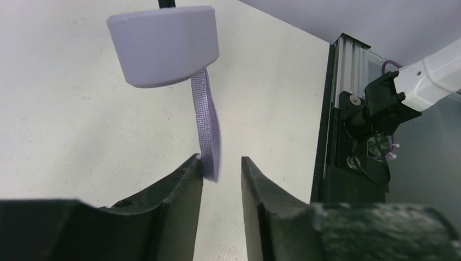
Would the handle at [163, 45] need a longer hook than the white arm link at [435, 76] to pull it in to the camera?
(a) yes (b) no
=> b
If a bug swapped left and right in a detector, which object would it wrongly call the right one, the handle at [163, 45] or the white arm link at [435, 76]?
(a) the handle (b) the white arm link
=> a
Is the claim 'the white arm link at [435, 76] is nearer the camera than the handle at [163, 45]' true?
(a) yes (b) no
=> b
Scanning the image like a line of English text, which would you come to first, the white arm link at [435, 76] or the handle at [163, 45]?
(a) the white arm link (b) the handle
=> b
